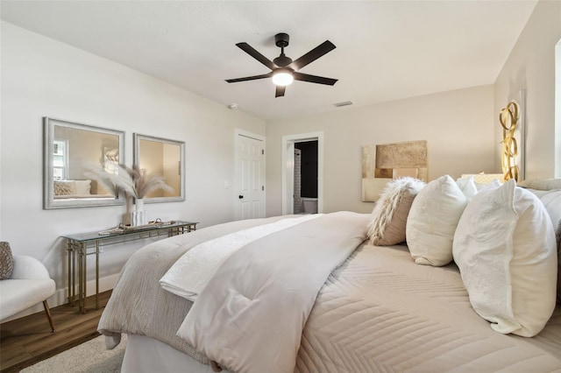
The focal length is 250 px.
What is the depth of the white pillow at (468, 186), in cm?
132.8
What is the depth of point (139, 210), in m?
2.801
